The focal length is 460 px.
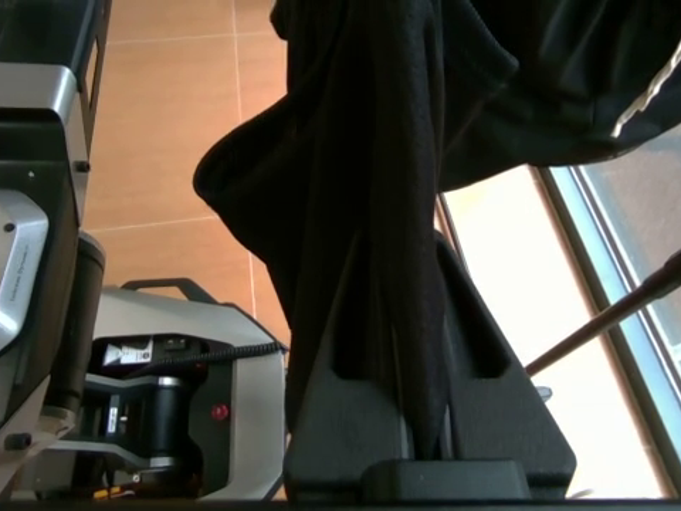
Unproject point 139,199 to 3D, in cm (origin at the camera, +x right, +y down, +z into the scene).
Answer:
(-58.0, -16.2, 136.2)

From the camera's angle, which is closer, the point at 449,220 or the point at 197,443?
the point at 197,443

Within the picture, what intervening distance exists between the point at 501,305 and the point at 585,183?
1.516 feet

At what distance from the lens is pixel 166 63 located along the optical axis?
161.3 centimetres

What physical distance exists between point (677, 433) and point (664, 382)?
0.412 feet

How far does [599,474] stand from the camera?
3.540 feet

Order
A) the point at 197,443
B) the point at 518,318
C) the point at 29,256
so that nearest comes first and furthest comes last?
the point at 29,256
the point at 197,443
the point at 518,318

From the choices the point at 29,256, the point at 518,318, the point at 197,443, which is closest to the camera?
the point at 29,256

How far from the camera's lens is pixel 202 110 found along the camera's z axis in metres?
1.523

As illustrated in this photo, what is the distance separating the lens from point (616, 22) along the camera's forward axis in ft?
1.425

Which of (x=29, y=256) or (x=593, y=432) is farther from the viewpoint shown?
(x=593, y=432)

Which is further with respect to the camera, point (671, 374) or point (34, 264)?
point (671, 374)

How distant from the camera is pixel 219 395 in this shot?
35.40 inches

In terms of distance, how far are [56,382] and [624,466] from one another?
1.245 metres

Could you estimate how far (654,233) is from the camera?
1.175m

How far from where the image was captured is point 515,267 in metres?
1.311

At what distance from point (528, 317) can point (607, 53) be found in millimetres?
911

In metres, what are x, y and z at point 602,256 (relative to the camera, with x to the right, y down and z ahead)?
(0.730, 0.002, 1.232)

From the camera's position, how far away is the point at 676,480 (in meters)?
1.026

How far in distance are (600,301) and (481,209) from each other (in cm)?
42.8

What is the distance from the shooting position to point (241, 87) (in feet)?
5.170

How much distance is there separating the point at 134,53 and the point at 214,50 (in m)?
0.274

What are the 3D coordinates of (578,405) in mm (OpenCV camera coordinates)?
(618, 389, 1148)
